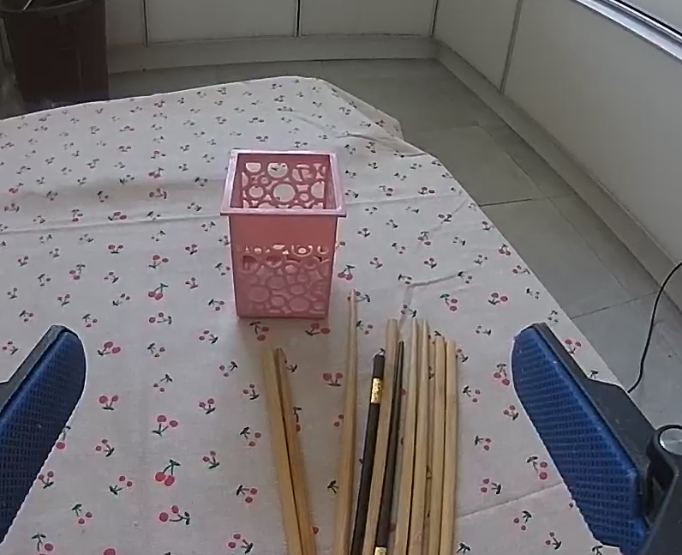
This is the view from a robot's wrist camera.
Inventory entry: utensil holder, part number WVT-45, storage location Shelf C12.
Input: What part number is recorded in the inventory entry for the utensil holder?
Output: The recorded part number is WVT-45.
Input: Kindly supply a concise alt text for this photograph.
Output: A robotic gripper faces an openwork container and several wooden sticks on a printed tablecloth.
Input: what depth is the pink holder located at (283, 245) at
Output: Approx. 34.2 cm
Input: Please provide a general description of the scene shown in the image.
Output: A square container with circular cutouts stands on a table covered by a cherry-patterned cloth, with a number of light and dark sticks resembling chopsticks lying in front of it. Two blue gripper fingers extend into view from the left and right edges. A tiled floor and pale panels are visible in the background.
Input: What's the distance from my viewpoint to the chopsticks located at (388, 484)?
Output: Approx. 30.3 cm
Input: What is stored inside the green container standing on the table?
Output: The container is pink, and it appears empty.
